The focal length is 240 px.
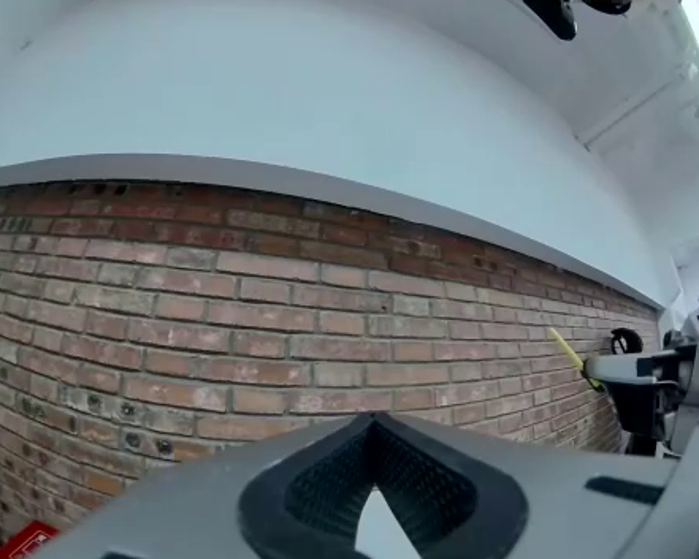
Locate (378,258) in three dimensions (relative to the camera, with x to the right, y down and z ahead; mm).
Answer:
(74, -54, 618)

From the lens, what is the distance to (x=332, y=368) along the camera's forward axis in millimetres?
502

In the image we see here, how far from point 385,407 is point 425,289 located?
12.78 inches

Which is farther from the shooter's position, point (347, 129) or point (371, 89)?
point (371, 89)

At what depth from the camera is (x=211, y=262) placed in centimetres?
50.5

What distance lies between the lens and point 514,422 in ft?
1.879

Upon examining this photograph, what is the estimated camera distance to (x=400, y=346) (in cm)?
55.8

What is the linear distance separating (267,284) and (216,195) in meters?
0.272

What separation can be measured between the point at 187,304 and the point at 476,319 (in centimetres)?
75.0

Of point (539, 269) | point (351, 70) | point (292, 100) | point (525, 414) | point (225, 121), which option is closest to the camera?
point (225, 121)

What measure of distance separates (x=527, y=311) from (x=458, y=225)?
1.412 ft

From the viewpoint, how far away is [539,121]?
107.9cm

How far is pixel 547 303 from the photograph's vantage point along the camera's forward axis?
0.770 m

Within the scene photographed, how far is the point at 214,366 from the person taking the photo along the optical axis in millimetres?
440

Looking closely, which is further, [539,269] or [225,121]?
[539,269]

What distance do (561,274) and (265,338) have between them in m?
1.216

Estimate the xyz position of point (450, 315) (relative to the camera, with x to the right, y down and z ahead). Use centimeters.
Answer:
(28.2, 10.1, 62.4)

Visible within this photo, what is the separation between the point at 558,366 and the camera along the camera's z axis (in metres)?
0.693

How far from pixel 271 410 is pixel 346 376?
17.5 cm

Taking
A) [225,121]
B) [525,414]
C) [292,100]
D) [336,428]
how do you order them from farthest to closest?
[525,414], [292,100], [225,121], [336,428]

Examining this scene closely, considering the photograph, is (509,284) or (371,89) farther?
(509,284)

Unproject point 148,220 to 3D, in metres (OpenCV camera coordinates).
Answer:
(-0.492, -0.147, 0.488)

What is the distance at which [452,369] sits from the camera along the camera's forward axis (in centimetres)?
57.5
